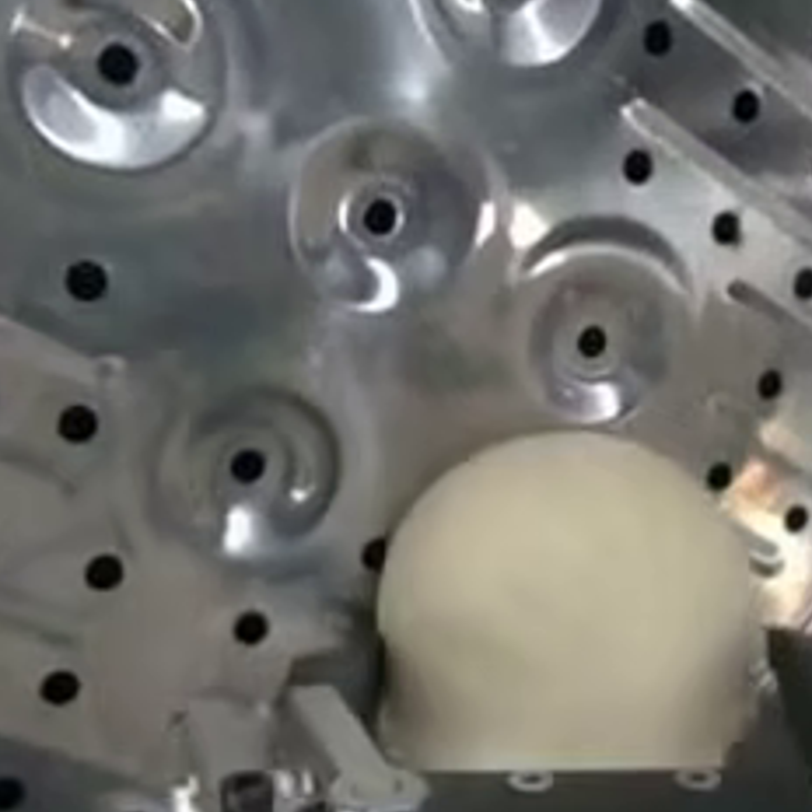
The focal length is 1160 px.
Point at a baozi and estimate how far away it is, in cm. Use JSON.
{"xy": [561, 603], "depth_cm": 22.4}
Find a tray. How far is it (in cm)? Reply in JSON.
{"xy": [106, 260], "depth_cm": 19.5}
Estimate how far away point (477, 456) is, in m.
0.24
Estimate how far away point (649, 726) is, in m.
0.22
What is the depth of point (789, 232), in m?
0.24
